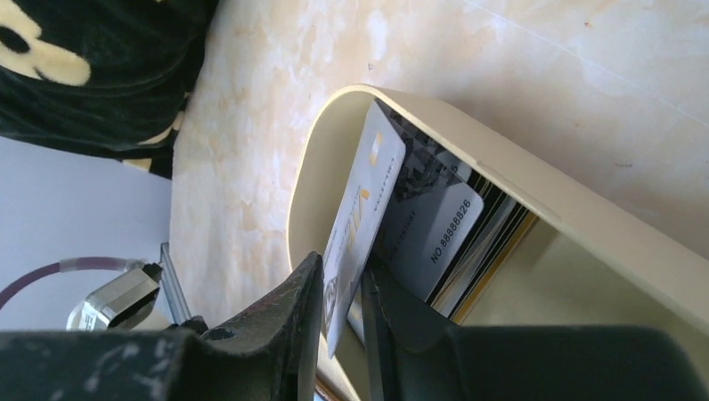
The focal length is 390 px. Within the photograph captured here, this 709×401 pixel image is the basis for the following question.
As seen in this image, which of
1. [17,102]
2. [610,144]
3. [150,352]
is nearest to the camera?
[150,352]

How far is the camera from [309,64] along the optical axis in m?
0.249

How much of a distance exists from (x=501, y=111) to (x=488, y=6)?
0.039 m

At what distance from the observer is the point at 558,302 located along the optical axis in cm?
12.2

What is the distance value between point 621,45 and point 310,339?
12.2 cm

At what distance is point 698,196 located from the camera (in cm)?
9.4

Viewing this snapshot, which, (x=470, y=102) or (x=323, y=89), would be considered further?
(x=323, y=89)

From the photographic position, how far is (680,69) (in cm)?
9.6

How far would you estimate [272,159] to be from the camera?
30.0cm

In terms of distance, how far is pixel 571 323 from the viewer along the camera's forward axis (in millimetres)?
119

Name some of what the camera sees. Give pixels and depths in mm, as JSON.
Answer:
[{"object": "white credit card", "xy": [369, 180], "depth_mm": 127}, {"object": "tray", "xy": [529, 180], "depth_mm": 97}]

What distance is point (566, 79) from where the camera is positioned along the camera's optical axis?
119 millimetres

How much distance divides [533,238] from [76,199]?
0.690m

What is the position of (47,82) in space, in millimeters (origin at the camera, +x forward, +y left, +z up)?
(366, 295, 113)

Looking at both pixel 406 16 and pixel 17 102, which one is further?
pixel 17 102

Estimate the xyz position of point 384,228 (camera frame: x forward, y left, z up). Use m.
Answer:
(0.145, -0.011, -0.011)

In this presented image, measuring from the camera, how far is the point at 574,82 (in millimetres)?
117

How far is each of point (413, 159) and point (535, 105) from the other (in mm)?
44
